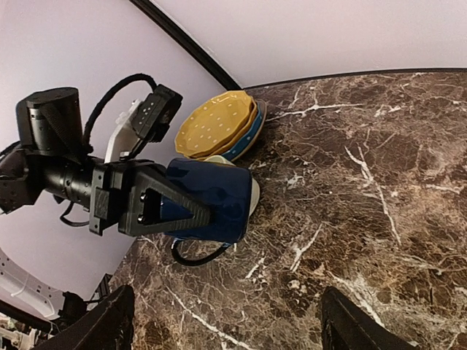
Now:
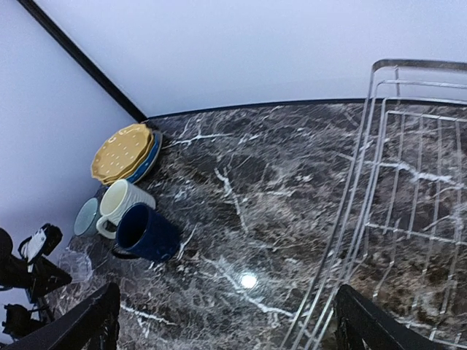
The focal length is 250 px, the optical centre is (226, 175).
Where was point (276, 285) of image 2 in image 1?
[438, 326]
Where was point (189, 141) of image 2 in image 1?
[303, 112]
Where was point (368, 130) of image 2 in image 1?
out of view
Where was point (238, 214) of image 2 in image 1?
[386, 213]
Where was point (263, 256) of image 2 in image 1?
[422, 281]
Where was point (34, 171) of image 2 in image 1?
[106, 144]
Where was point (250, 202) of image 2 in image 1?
[403, 198]
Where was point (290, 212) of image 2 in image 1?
[460, 217]
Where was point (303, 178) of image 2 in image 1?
out of view
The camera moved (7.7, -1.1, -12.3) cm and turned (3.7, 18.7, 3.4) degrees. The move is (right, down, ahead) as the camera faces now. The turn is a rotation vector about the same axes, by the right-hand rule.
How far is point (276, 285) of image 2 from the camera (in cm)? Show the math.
Same point in image 1: (438, 326)
Lens distortion: too large to triangulate
Estimated depth ≈ 30.6 cm
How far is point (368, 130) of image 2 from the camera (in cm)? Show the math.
Same point in image 1: out of view, so can't triangulate
Estimated depth ≈ 35.7 cm
